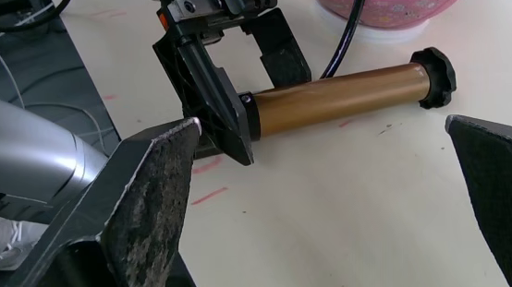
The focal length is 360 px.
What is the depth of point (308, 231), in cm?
20.3
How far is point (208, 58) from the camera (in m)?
0.187
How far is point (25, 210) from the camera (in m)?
0.383
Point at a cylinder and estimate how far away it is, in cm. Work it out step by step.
Pixel: (329, 99)
Endpoints: (338, 78), (347, 115)
Span in the image = sqrt((347 - 338)**2 + (115 - 78)**2) = 38 px
Physical span ~ 2.5 cm
Distance = focal length * physical span / span in the image = 360 * 2.5 / 38 = 23.7 cm
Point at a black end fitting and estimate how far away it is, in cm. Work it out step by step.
Pixel: (433, 61)
Endpoints: (428, 48), (441, 106)
Span in the image = sqrt((441 - 428)**2 + (106 - 48)**2) = 59 px
Physical span ~ 4.3 cm
Distance = focal length * physical span / span in the image = 360 * 4.3 / 59 = 26.2 cm
